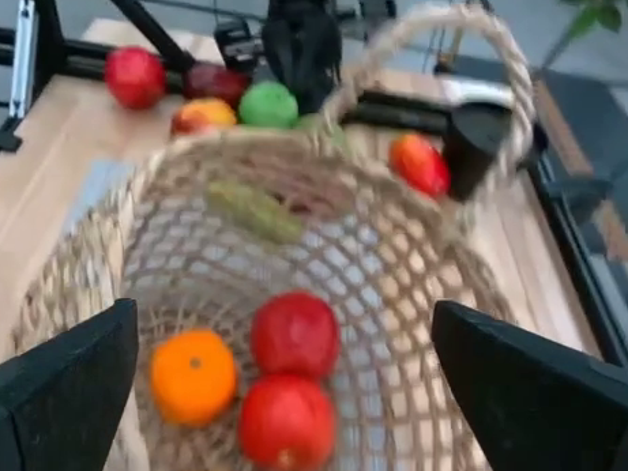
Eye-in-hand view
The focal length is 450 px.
- Determine whether the red apple located at (135, 75) is narrower than 40 millimeters. Yes or no?
- No
- Is the fruit located at (192, 360) small enough across to fit a 130 millimeters opening? Yes or no?
- Yes
- Which is nearer to us in this shot, the basket located at (187, 245) or the red apple located at (135, 75)? Reply in plain English.
- The nearer one is the basket.
- Quick check: how far is the fruit located at (192, 360) from the red apple located at (135, 75)? Reply in plain English.
- About 414 millimeters apart.
